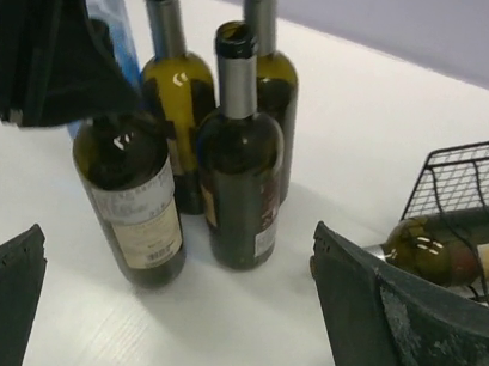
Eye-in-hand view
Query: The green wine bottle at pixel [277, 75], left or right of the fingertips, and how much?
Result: 7.9 centimetres to the right or so.
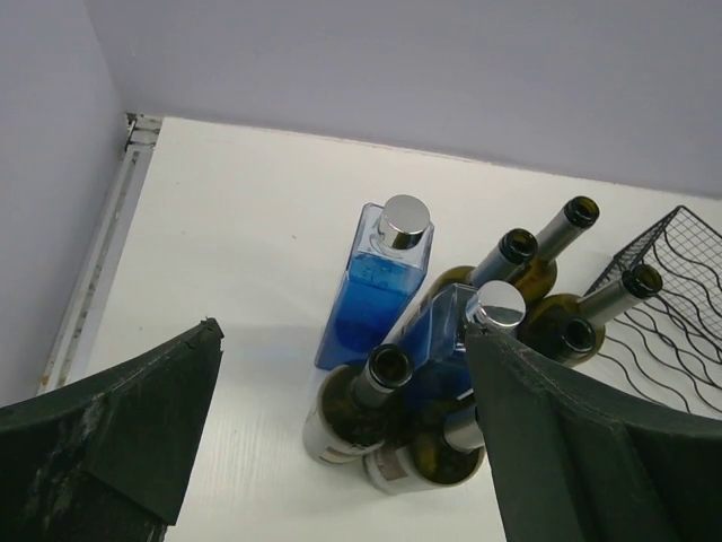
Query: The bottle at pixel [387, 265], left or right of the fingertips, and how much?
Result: 2.4 centimetres to the right or so.
